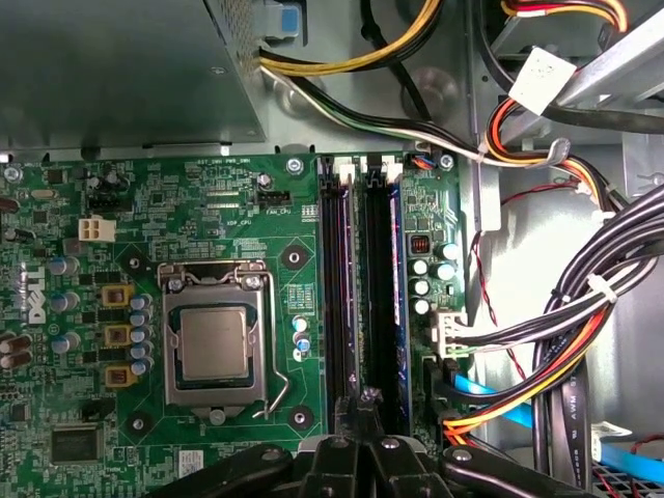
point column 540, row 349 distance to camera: 155 mm
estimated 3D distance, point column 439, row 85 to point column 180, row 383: 192 mm
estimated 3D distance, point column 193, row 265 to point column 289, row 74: 96 mm
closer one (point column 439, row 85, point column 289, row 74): Point column 289, row 74
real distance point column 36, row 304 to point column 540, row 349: 221 mm
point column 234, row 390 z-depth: 186 mm
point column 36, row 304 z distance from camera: 191 mm
